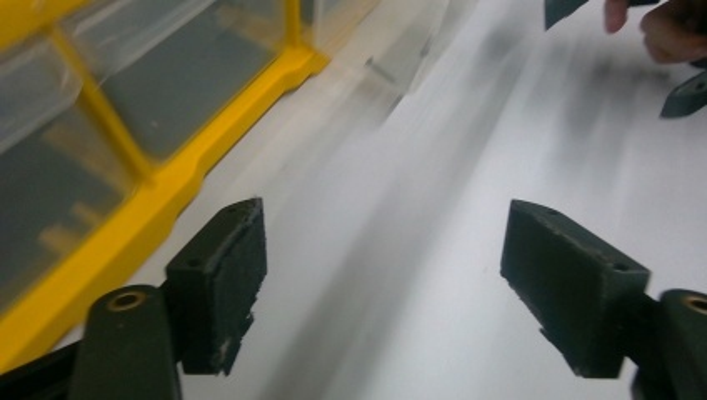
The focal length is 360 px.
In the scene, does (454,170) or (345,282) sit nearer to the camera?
(345,282)

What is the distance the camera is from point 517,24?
12.48 inches

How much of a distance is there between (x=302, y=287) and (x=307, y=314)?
0.52 inches

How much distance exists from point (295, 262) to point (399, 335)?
62mm

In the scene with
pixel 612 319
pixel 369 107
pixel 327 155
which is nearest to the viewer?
pixel 612 319

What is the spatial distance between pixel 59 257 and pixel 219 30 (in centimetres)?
11.9

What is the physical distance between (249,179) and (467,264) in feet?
0.427

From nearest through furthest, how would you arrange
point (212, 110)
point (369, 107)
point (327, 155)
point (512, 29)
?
point (212, 110) → point (327, 155) → point (369, 107) → point (512, 29)

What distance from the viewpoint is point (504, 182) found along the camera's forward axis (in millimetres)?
227

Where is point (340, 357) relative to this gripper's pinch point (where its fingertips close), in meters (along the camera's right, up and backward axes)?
(-0.015, -0.065, -0.052)

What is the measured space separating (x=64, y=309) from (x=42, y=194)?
0.047 m

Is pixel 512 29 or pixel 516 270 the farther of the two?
pixel 512 29

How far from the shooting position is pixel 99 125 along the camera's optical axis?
13.3 centimetres

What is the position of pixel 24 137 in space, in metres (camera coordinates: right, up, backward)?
(-0.104, 0.020, -0.114)

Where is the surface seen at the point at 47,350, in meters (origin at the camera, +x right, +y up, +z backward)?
(-0.122, -0.060, -0.144)

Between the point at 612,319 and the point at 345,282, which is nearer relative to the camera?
the point at 612,319

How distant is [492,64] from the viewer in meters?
0.284

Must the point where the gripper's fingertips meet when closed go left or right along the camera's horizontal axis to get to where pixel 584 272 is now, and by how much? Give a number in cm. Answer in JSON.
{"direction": "right", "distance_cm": 3.6}

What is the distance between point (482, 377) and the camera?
168mm

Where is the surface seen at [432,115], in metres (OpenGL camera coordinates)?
(0.054, 0.058, -0.248)

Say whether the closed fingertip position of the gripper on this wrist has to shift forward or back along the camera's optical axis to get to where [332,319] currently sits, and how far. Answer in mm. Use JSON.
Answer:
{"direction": "forward", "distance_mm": 60}

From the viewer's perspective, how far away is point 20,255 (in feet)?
0.432

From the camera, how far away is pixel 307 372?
0.527ft

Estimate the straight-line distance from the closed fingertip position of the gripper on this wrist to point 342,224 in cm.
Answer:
8.7

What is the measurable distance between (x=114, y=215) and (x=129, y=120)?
4.4cm

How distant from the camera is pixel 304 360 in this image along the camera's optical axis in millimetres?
163

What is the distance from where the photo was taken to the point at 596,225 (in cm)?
21.8
